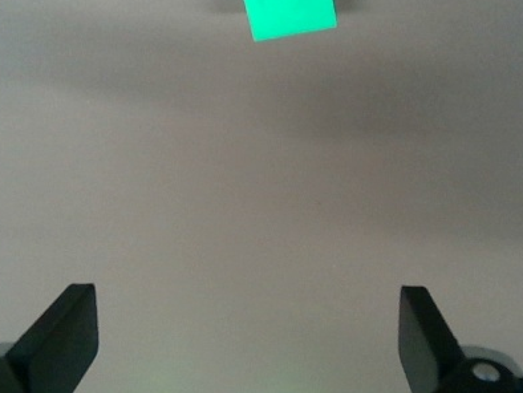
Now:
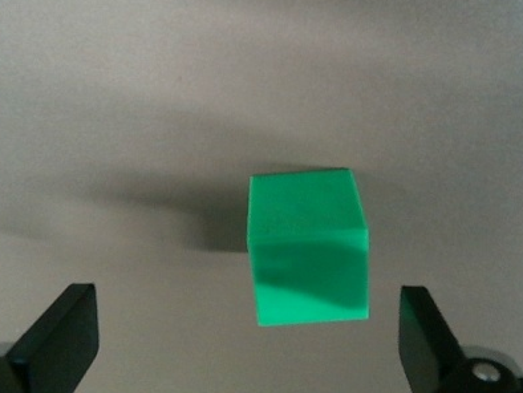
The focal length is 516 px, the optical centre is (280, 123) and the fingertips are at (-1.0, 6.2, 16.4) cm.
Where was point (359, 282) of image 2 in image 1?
out of view
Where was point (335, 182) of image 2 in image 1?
out of view
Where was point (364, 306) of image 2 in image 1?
[332, 12]
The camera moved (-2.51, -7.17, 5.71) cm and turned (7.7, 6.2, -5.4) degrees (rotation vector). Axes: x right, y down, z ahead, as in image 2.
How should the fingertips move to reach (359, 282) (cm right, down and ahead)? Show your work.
Match in image 1: out of view, so can't triangulate
Depth ≈ 15.4 cm
Right of the camera = (x - centre x) * depth / focal length = (359 - 280) * 15.4 / 516 = 2.4 cm
Down from the camera = (y - centre y) * depth / focal length = (282 - 123) * 15.4 / 516 = 4.7 cm
Offset = (right, down, depth) - fingertips = (2.4, 4.7, 15.4) - (-1.0, 6.2, 16.4) = (3.4, -1.5, -1.0) cm
Between the fingers? maybe
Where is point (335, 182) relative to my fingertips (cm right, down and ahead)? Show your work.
Match in image 1: out of view, so can't triangulate
Depth ≈ 17.0 cm
Right of the camera = (x - centre x) * depth / focal length = (335 - 280) * 17.0 / 516 = 1.8 cm
Down from the camera = (y - centre y) * depth / focal length = (182 - 123) * 17.0 / 516 = 1.9 cm
Offset = (right, down, depth) - fingertips = (1.8, 1.9, 17.0) - (-1.0, 6.2, 16.4) = (2.8, -4.3, 0.6) cm
Between the fingers? no
